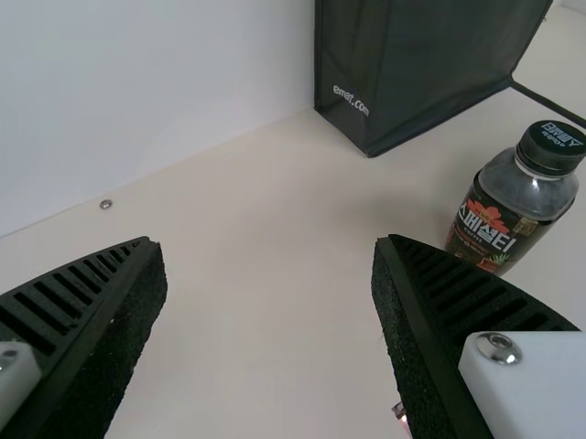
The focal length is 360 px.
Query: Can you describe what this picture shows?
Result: A gripper with two black ribbed fingers is over a pale surface, with a labelled drink bottle on the right and a black boxy object near the top.
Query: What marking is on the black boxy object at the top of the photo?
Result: It has "emart.com" printed on it in small white letters.
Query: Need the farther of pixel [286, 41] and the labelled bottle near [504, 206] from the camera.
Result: Pixel [286, 41].
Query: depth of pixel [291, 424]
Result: About 287 mm.
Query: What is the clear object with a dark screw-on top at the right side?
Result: A plastic drink bottle
